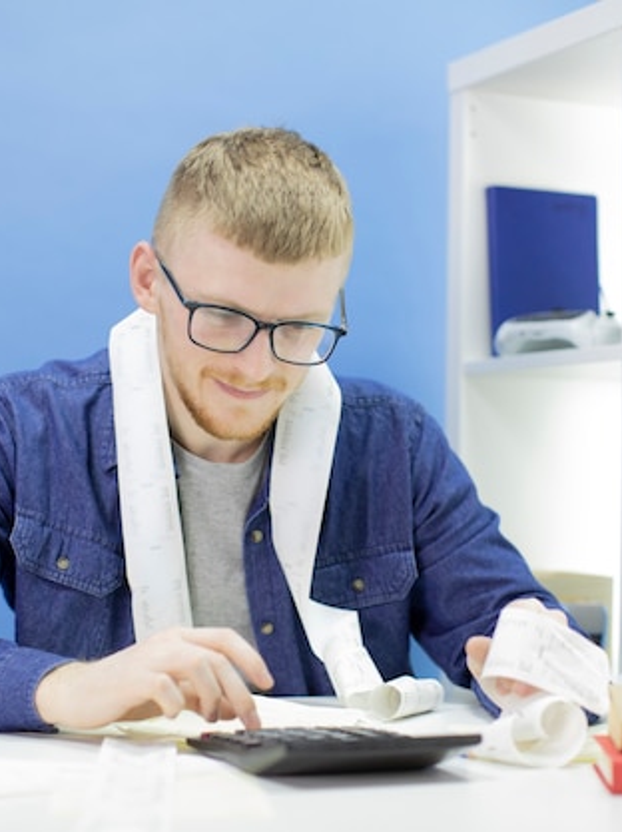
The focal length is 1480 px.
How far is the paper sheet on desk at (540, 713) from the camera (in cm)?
144.7
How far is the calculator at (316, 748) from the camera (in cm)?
111.3
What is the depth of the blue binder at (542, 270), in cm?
266.0
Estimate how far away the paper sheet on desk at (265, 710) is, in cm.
142.1
